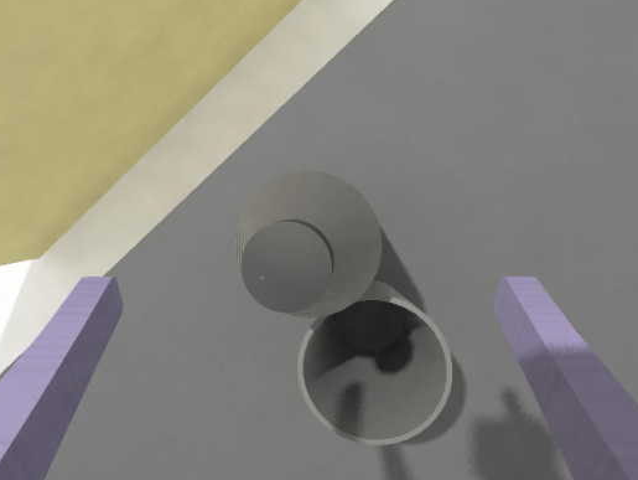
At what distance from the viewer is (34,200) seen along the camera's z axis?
945 millimetres

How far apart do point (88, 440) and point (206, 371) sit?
124mm

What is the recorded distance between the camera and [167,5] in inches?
29.18

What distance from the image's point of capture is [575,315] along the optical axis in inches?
14.18

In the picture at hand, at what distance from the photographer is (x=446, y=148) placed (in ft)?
1.166

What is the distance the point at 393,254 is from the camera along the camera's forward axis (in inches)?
14.44

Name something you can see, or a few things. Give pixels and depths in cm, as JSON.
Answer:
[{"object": "cup", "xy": [375, 368], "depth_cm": 34.3}, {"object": "bottle", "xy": [300, 253], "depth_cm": 15.2}]

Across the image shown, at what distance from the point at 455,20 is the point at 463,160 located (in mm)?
104

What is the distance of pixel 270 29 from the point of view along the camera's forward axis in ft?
3.623

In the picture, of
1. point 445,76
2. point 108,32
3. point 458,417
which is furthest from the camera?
point 108,32

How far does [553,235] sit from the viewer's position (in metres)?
0.355

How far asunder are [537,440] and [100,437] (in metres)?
0.356

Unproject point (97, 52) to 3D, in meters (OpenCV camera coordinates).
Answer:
(-0.344, -0.290, 0.709)

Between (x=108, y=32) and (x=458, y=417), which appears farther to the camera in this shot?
(x=108, y=32)

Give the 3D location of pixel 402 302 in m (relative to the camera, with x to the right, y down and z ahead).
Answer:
(0.045, 0.033, 0.256)

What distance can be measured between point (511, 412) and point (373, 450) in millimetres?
111

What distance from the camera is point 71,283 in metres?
1.221

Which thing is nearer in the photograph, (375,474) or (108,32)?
(375,474)
